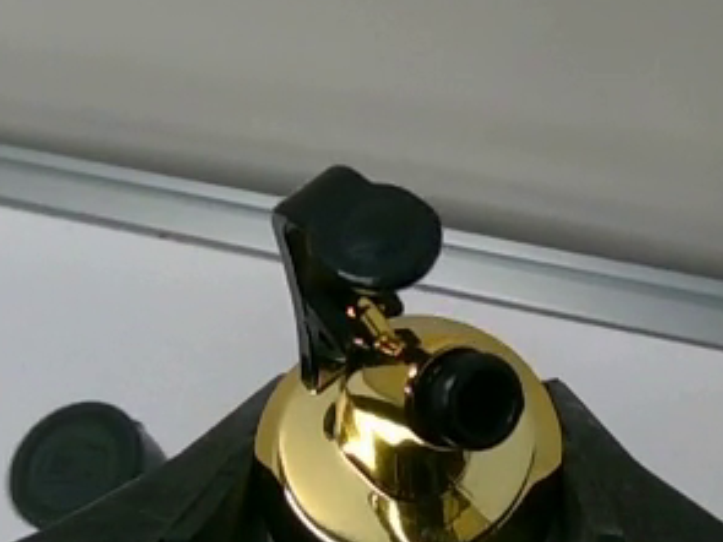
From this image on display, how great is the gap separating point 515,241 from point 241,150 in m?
0.171

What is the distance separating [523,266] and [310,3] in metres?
0.185

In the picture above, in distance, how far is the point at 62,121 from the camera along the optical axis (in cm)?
62.8

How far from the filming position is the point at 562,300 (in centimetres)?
51.5

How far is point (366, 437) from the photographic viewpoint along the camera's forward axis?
114mm

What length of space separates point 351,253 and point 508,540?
0.039 m

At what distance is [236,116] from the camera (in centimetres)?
55.2

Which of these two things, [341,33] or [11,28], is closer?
[341,33]

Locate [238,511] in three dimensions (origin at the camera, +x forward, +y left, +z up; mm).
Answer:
(99, 12, -24)

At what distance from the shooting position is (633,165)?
1.526ft

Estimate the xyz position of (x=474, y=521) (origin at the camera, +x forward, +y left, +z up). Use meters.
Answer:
(0.111, -0.013, -0.029)

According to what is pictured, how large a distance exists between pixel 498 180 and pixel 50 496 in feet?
1.132

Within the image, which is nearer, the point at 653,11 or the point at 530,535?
the point at 530,535

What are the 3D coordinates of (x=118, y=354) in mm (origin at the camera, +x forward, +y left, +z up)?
(541, 132, -46)

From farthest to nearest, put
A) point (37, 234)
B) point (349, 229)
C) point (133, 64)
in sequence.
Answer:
point (37, 234) > point (133, 64) > point (349, 229)

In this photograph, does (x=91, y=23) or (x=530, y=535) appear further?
(x=91, y=23)

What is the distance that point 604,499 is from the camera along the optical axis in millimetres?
93

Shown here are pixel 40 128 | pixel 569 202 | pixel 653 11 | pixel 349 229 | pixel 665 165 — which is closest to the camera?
pixel 349 229

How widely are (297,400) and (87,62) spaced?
18.97 inches

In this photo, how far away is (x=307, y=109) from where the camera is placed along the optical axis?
0.523 metres

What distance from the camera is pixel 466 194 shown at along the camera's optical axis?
538mm

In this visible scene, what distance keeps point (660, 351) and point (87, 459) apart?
1.111ft

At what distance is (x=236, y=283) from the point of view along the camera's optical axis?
555 millimetres
